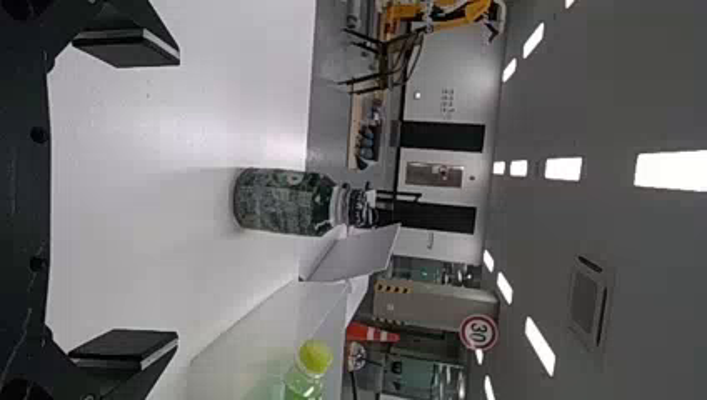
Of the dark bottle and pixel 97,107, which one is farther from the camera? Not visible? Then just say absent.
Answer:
the dark bottle
